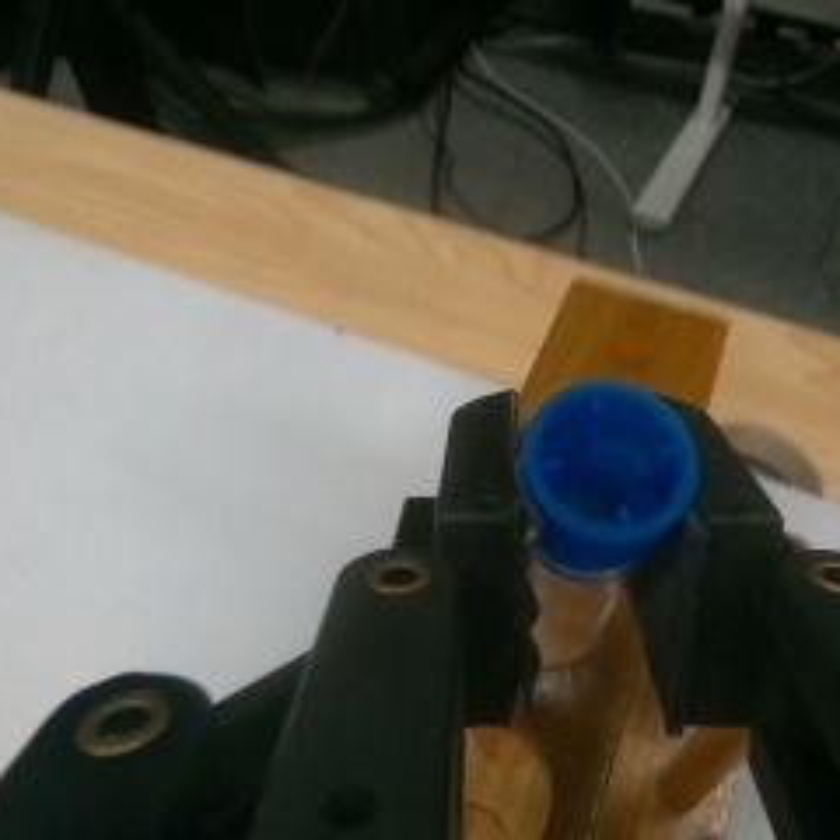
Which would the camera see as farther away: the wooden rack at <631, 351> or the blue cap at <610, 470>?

the wooden rack

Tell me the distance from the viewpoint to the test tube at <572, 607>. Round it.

9 centimetres

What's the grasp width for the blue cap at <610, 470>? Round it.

2 centimetres

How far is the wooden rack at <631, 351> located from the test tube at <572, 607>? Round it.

8 centimetres

